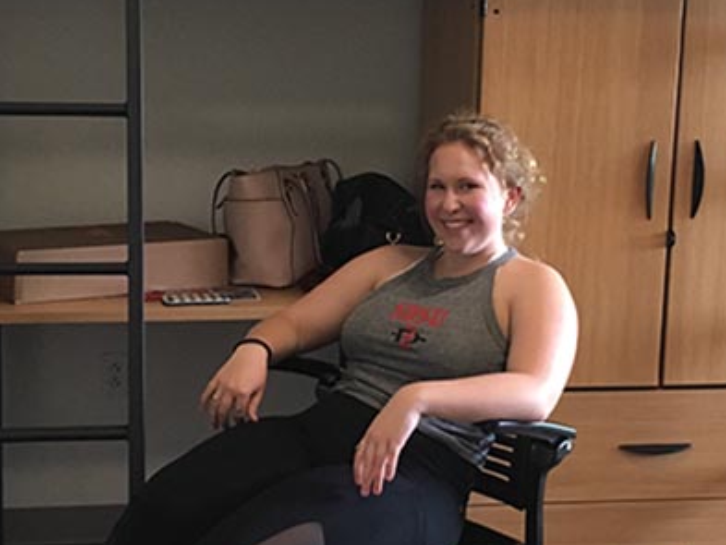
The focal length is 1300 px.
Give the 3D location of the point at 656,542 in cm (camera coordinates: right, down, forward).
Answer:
(68, 63, 304)

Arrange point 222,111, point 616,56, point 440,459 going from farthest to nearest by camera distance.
point 222,111 > point 616,56 > point 440,459

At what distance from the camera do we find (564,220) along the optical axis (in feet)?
9.45

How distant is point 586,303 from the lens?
2921 millimetres

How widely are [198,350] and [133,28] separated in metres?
1.32

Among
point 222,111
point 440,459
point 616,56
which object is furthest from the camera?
point 222,111

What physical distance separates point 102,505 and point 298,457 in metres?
1.31

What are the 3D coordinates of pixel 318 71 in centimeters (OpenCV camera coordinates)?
(-11, -52, 337)

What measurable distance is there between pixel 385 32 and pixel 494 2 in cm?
65

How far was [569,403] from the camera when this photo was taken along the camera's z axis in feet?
9.70

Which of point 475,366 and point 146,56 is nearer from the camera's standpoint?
point 475,366

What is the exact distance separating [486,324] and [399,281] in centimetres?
24

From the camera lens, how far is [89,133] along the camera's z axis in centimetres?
329

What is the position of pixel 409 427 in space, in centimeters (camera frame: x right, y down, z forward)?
(8, 25, 213)

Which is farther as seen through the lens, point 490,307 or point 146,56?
point 146,56

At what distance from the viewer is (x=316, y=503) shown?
2.10m

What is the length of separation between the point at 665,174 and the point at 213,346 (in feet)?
4.20

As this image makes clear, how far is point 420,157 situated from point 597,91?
1.73ft

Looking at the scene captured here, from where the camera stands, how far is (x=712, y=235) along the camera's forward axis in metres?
2.94

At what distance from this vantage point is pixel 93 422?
11.3 feet

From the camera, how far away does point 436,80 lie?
3195 millimetres

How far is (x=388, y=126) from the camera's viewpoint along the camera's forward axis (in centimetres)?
343

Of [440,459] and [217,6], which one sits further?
[217,6]
